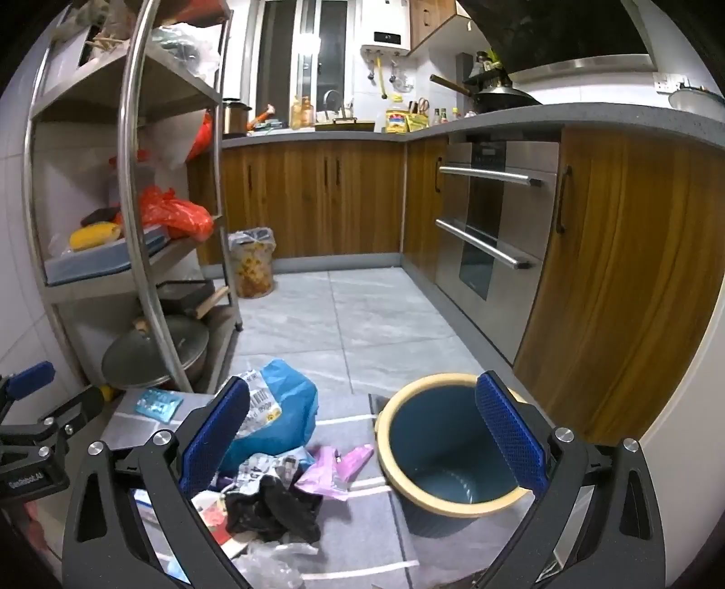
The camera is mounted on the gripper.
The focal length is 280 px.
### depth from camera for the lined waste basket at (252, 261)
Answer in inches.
~48.0 inches

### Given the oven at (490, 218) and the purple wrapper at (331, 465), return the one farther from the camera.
the oven

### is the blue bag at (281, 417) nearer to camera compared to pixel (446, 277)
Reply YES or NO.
YES

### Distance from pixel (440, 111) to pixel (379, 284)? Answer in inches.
~49.0 inches

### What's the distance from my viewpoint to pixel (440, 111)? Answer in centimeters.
~149.4 centimeters

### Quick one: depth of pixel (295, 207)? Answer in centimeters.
~142.3 centimeters

